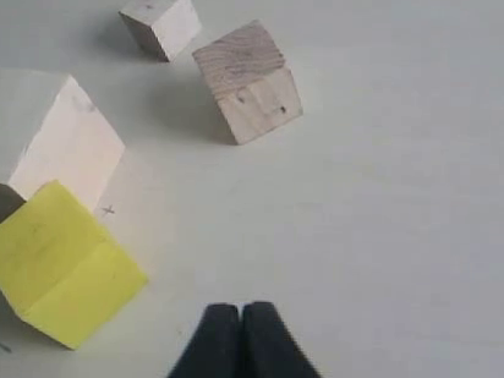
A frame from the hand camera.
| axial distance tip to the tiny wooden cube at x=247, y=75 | 265 millimetres |
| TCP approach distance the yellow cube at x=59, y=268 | 181 millimetres |
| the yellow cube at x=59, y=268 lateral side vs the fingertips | left |
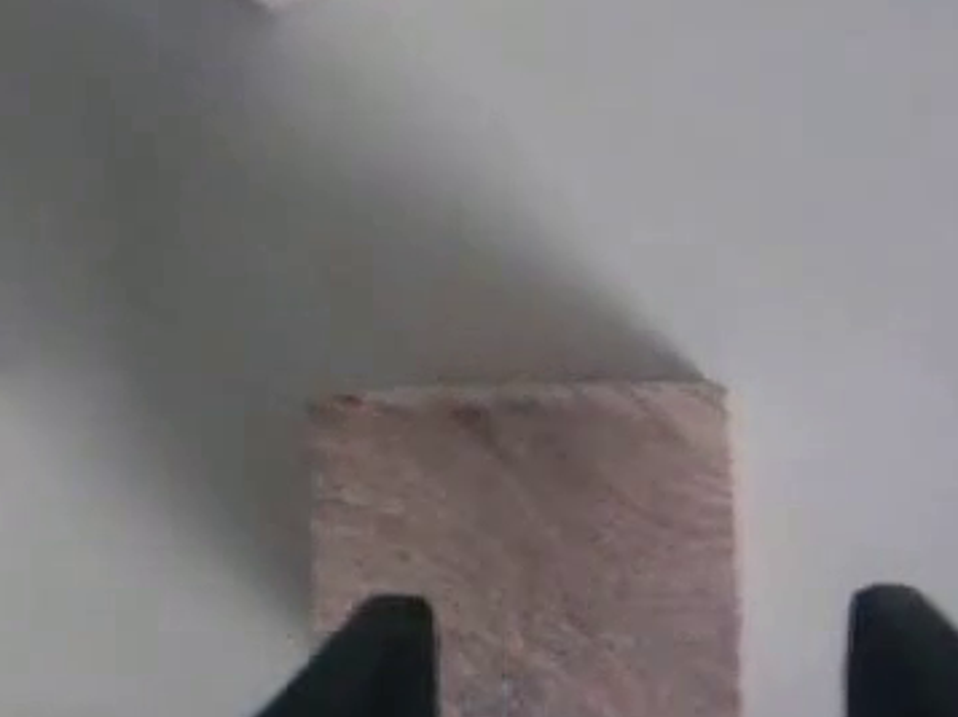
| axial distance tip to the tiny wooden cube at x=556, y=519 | 32 millimetres |
